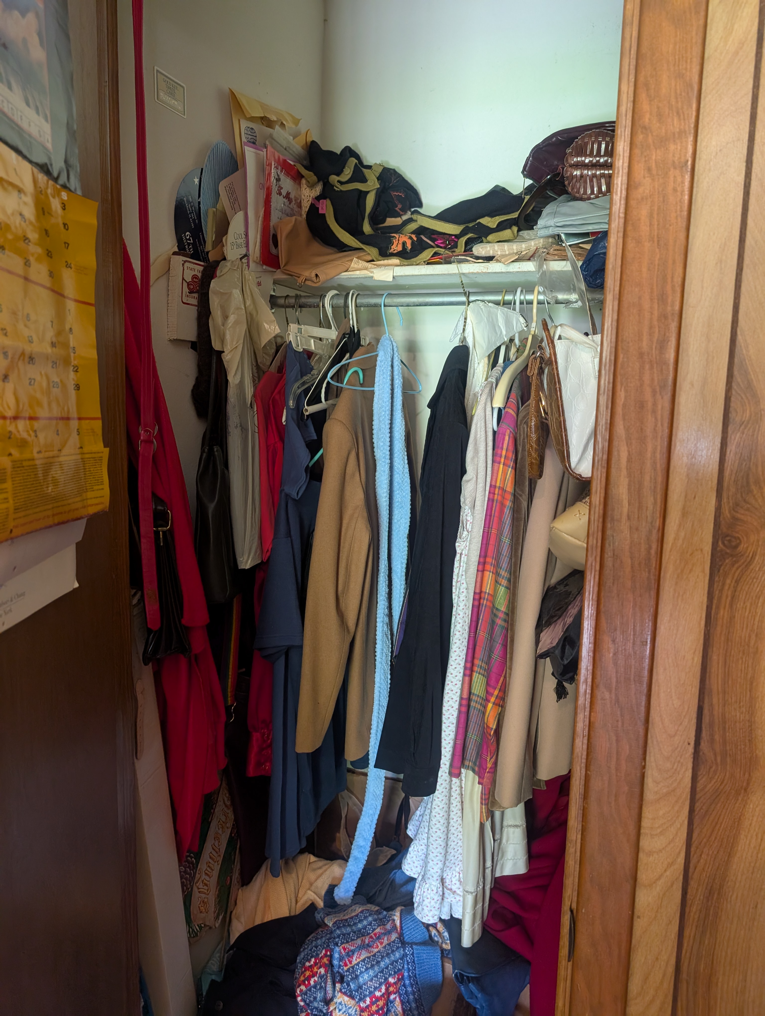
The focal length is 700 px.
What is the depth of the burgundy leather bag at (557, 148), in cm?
145.7
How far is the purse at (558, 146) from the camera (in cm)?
145.7
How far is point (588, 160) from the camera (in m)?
1.332
